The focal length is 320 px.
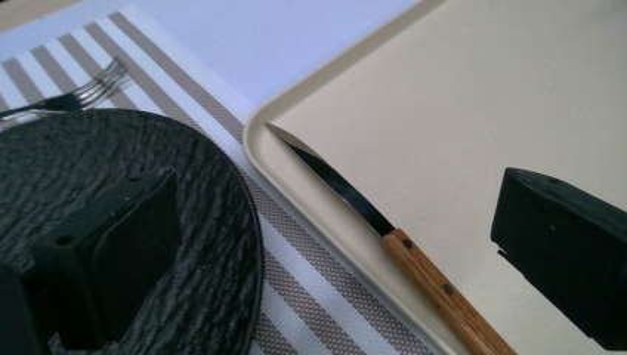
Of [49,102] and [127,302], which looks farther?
[49,102]

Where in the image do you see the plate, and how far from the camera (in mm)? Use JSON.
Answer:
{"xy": [222, 222], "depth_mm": 166}

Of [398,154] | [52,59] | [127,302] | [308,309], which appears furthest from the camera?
[52,59]

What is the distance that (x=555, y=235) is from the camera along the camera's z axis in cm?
7.2

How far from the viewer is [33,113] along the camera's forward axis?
0.738 ft

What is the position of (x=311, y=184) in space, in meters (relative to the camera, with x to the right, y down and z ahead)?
(-0.001, 0.004, 0.193)

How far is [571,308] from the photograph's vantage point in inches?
2.75

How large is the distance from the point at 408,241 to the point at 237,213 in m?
0.088

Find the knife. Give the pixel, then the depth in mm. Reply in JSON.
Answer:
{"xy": [385, 230], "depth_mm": 172}

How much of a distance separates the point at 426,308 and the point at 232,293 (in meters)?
0.094

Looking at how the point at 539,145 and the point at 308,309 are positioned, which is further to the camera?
the point at 539,145

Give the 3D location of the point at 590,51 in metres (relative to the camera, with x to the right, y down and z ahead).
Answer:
(0.224, -0.102, 0.257)

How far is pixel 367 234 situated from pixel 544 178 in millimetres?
104

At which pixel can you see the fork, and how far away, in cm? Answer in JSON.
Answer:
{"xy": [74, 101], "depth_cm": 23.1}

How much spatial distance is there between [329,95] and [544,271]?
17.9 centimetres

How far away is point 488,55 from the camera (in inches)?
9.97

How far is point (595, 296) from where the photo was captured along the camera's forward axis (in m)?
0.064

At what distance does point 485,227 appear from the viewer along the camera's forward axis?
7.07 inches

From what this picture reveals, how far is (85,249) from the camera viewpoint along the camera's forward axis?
5.6cm

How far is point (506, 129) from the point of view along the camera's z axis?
0.215 m
